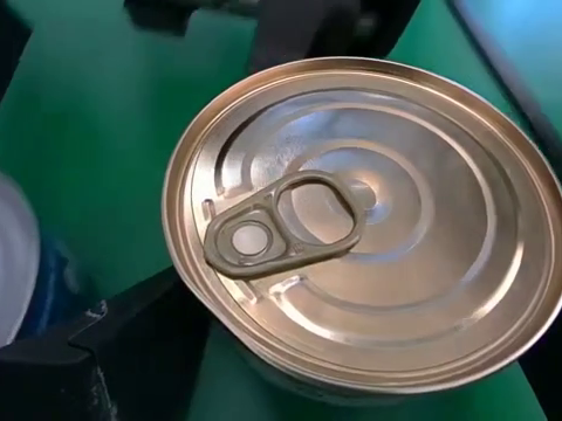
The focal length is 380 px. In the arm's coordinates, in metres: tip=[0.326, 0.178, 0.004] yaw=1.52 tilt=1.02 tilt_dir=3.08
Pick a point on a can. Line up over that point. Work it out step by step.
Can: at (368, 223)
Going straight down, the gripper lands at: (359, 275)
Gap right in the picture ≈ -0.001 m
Gap up in the picture ≈ -0.001 m
Picture right, in the arm's axes = (cos(yaw), sin(yaw)) = (cos(1.52), sin(1.52)) = (0.051, 0.999)
Picture up, in the arm's axes = (-sin(yaw), cos(yaw)) = (-0.999, 0.051)
Move = gap right * picture right + gap up * picture up = -0.001 * (0.051, 0.999) + (-0.001) * (-0.999, 0.051) = (0.001, -0.001) m
Goal = tip + move = (0.326, 0.178) + (0.001, -0.001) = (0.327, 0.177) m
Distance to move = sqrt(0.001^2 + (-0.001)^2) = 0.001 m
Lined up already (within 0.02 m)? 0.001 < 0.02, so yes
